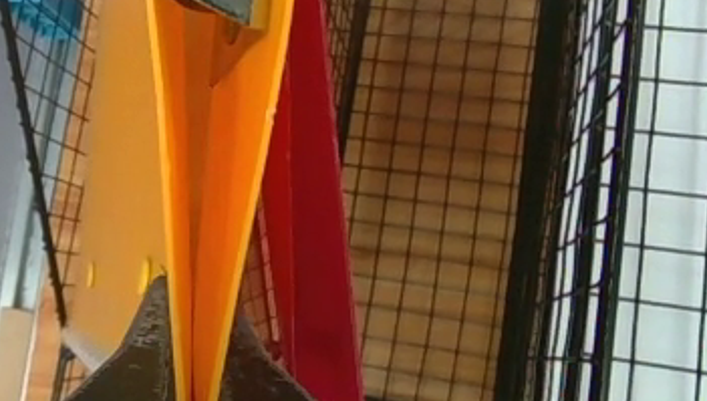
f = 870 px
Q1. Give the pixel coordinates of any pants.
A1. Not visible.

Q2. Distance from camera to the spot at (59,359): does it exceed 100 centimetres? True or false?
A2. False.

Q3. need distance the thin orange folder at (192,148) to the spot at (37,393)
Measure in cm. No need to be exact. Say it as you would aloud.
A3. Forty-three centimetres.

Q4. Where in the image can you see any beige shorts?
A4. No beige shorts in view.

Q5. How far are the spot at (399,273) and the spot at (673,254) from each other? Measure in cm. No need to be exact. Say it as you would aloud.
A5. Eighteen centimetres.

